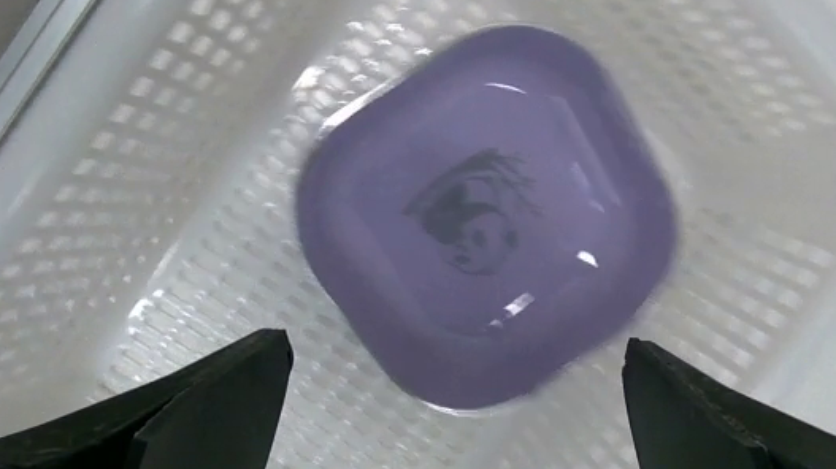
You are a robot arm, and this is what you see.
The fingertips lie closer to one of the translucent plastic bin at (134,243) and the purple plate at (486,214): the purple plate.
